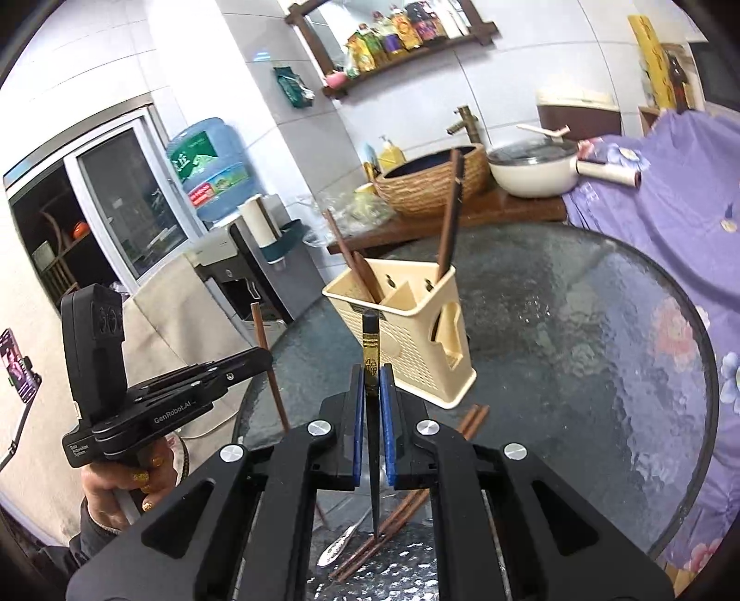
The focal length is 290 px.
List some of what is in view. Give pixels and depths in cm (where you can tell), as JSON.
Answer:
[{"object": "black chopstick", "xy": [370, 342], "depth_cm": 12.3}, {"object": "metal spoon", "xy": [340, 545]}]

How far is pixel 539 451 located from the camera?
215 mm

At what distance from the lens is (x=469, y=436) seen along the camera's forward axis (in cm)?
26.2

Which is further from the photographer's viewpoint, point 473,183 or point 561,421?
point 473,183

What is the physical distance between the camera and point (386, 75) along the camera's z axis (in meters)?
0.91

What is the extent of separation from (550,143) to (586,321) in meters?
0.59

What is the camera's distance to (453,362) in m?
0.29

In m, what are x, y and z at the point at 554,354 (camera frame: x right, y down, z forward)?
(0.230, 0.069, 0.296)

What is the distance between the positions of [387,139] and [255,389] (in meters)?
1.07

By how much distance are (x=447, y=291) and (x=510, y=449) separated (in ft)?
0.63

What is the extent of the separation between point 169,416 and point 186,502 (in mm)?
98

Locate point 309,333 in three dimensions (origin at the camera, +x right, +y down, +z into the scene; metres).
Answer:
(-0.126, 0.072, 0.587)

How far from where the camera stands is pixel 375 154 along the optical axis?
1166mm

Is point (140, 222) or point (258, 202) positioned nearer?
point (258, 202)

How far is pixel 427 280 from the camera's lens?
0.970 ft

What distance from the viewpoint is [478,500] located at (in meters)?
0.05

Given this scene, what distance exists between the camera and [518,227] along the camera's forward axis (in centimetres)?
58.2

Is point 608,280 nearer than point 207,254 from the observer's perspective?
Yes
